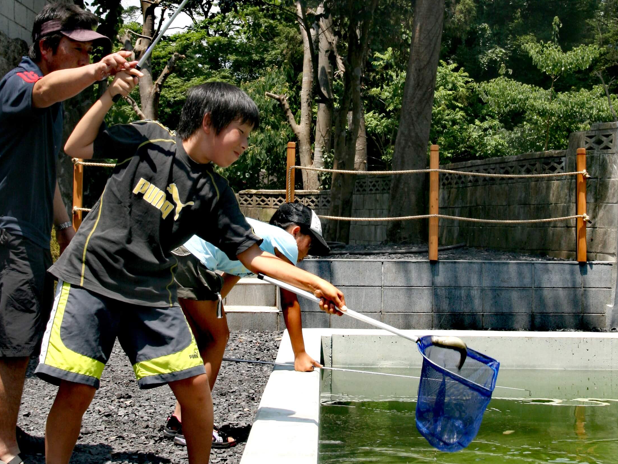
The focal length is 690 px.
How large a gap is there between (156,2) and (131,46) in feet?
5.49

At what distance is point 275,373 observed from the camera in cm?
398

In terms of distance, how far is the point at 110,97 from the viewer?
7.87 ft

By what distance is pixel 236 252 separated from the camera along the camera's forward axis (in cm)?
266

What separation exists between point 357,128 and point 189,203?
10926mm

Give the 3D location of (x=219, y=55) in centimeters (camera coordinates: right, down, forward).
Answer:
(-335, -659, 2599)

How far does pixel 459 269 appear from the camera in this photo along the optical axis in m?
7.14

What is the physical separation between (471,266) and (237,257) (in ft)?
15.9

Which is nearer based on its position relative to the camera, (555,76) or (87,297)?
(87,297)

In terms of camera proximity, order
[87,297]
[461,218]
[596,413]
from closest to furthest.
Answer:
[87,297] < [596,413] < [461,218]

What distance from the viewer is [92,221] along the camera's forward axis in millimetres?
2423

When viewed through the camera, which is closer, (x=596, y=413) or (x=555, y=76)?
(x=596, y=413)

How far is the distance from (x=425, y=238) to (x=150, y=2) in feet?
27.1

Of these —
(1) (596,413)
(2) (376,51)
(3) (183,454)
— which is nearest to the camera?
(3) (183,454)

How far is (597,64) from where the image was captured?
23.9 m

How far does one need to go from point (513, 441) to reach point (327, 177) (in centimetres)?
1442

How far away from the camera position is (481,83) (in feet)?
75.1

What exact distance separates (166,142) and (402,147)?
27.8 ft

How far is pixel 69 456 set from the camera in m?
2.30

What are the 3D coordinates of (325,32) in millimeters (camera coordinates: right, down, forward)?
(396, -4824, 16797)

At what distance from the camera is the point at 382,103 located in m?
22.9

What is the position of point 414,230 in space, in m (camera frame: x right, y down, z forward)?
(1.61, -0.03, 10.55)

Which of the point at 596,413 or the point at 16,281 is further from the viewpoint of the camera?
the point at 596,413
